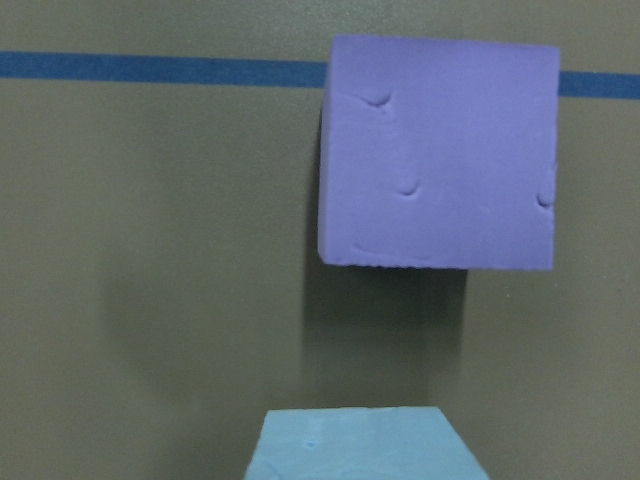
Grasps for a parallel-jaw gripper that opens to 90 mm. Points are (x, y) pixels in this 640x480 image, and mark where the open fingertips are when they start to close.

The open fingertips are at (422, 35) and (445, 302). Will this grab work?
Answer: Yes

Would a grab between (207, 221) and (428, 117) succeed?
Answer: No

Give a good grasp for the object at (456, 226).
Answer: [[422, 301], [427, 35]]

